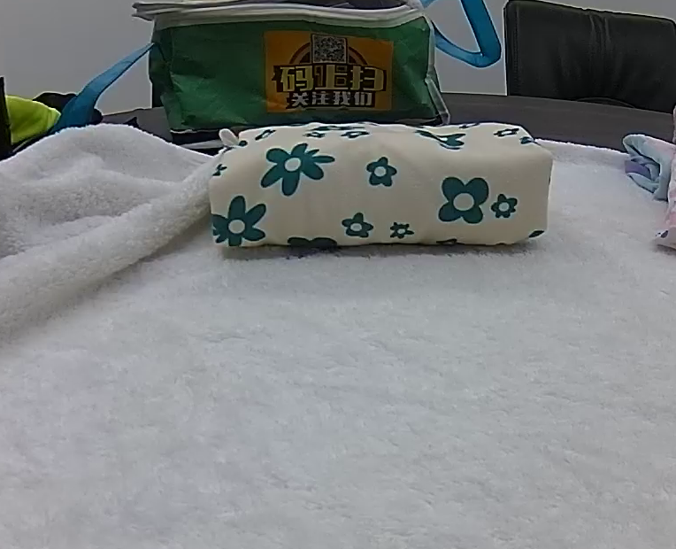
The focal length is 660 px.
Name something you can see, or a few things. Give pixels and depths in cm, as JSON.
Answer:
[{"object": "white towel", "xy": [387, 432], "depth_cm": 20.8}, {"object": "green bag", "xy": [299, 69], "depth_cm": 62.3}]

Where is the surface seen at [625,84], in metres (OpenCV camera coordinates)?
(0.697, -0.518, 1.519)

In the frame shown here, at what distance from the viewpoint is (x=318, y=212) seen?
334mm

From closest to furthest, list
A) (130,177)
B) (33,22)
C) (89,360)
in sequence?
1. (89,360)
2. (130,177)
3. (33,22)

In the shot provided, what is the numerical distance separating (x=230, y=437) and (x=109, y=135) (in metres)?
0.310

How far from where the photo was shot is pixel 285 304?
11.73 inches

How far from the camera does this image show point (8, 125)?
64.3 centimetres

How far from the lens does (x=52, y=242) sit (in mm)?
352

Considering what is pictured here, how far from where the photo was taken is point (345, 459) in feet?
0.643

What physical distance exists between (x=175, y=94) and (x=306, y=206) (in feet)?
1.240

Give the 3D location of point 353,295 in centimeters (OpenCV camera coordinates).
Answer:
(0.7, 1.0, 30.4)

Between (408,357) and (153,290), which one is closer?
(408,357)

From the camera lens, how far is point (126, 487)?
0.188 metres

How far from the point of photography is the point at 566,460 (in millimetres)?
192

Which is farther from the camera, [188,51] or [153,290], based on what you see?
[188,51]

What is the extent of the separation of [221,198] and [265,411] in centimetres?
14.5

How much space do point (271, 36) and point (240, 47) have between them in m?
0.032

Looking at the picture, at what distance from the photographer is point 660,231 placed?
362 mm
